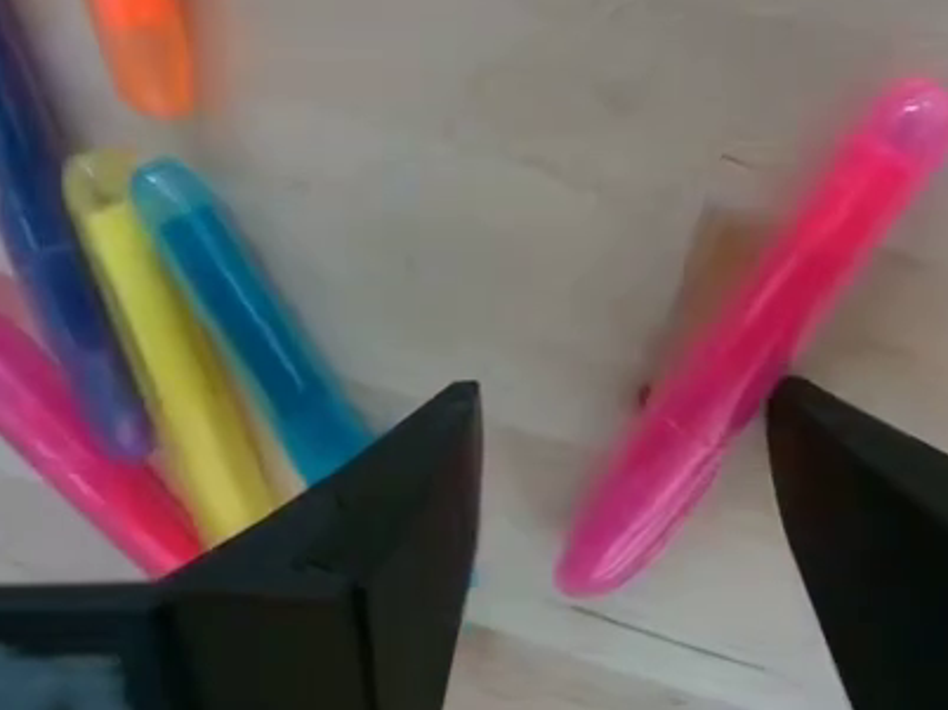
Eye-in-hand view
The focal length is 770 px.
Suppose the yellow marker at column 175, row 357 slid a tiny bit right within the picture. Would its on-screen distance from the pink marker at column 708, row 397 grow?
no
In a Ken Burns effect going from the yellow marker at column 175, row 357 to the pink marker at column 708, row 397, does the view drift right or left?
right
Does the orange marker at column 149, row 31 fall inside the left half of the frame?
yes
